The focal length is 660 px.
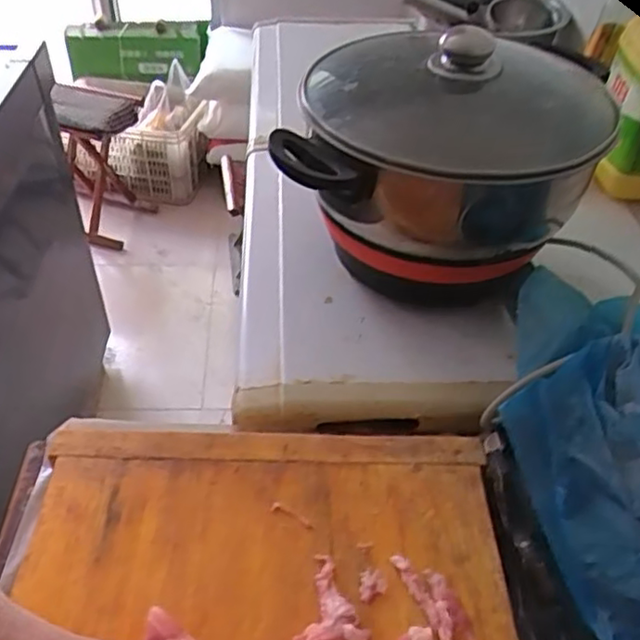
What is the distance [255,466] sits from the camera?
1.786 ft

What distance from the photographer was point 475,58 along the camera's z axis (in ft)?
1.960

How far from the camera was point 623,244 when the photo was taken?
31.43 inches

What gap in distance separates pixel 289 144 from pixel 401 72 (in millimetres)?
139

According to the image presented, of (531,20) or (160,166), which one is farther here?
(160,166)

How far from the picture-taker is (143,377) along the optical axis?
210.6 cm

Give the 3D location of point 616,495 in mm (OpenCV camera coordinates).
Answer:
(199, 119, 448)

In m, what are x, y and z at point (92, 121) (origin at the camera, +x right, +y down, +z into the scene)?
(-0.665, -0.578, 1.915)

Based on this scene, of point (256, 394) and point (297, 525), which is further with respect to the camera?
point (256, 394)

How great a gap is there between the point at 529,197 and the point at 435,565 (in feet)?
1.090

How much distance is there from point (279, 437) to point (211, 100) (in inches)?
78.14

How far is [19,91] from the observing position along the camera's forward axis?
135.5 cm

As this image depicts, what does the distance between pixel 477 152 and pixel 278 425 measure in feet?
1.141

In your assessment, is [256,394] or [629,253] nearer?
[256,394]

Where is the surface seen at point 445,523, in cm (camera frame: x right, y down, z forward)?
(9.8, 15.9, 51.5)

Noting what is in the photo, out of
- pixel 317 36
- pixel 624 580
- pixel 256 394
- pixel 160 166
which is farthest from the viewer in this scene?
pixel 160 166

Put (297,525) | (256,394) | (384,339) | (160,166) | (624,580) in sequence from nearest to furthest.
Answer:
1. (624,580)
2. (297,525)
3. (256,394)
4. (384,339)
5. (160,166)

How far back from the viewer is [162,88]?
2.314 m

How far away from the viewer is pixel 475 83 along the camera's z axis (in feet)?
1.964

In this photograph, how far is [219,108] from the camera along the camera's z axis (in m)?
2.328

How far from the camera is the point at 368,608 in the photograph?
46.0 centimetres

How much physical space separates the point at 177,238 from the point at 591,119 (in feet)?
6.442

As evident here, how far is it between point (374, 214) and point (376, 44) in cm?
17.6
